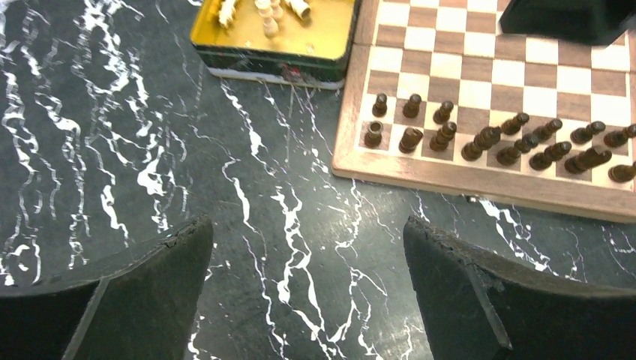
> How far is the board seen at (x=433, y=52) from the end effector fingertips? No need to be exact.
0.28 m
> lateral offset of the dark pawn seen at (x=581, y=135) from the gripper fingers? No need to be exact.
0.25 m right
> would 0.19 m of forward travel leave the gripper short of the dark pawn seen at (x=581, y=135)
no
